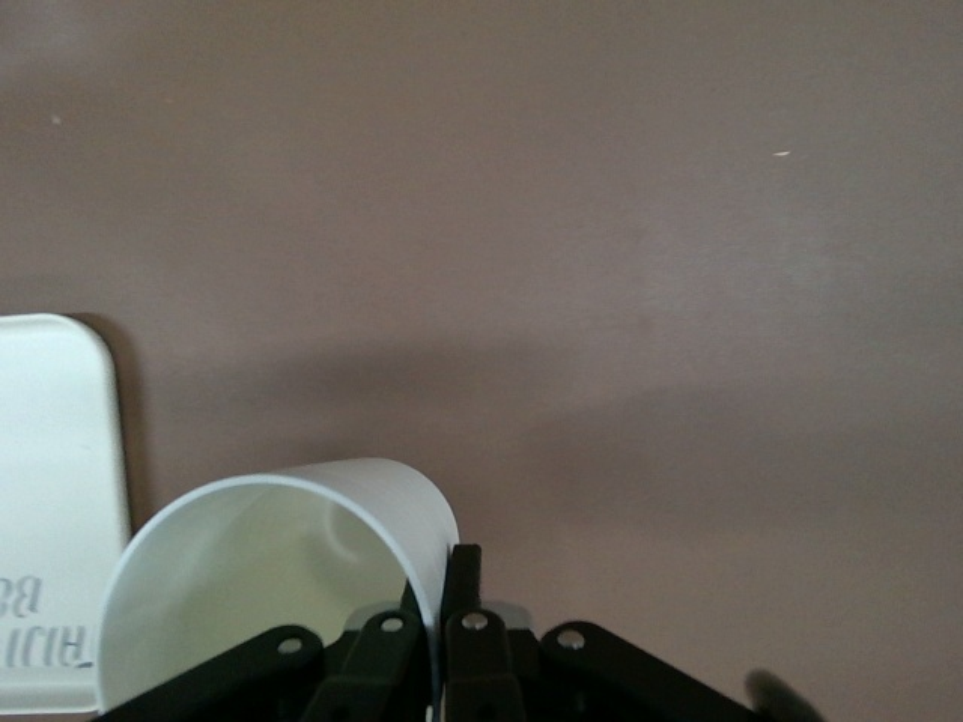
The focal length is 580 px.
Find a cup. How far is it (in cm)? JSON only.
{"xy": [306, 545], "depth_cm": 20.4}
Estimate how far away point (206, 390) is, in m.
0.318
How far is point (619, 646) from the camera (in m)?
0.108
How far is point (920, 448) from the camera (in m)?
0.291
